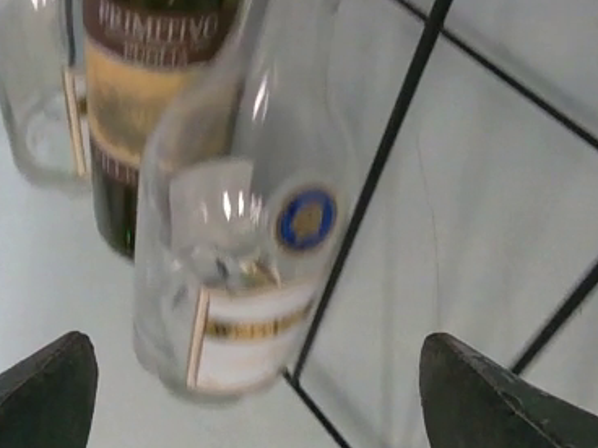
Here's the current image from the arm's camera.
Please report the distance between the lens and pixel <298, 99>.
Depth: 24.9 centimeters.

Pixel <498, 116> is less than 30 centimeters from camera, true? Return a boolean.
false

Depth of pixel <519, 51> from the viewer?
I'd estimate 38.3 centimeters.

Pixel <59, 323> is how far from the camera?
46.9 centimeters or so.

